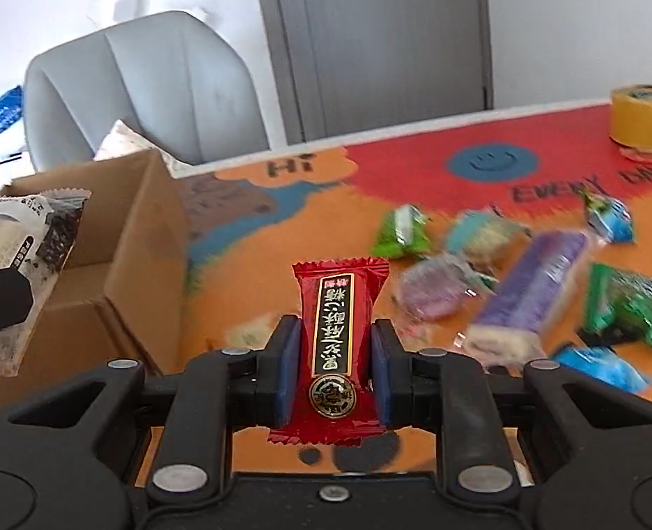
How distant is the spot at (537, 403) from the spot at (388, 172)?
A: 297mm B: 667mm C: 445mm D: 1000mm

C

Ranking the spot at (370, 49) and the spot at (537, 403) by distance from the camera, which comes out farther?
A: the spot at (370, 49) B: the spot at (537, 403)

A

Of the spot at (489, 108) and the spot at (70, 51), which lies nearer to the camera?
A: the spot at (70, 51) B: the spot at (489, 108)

A

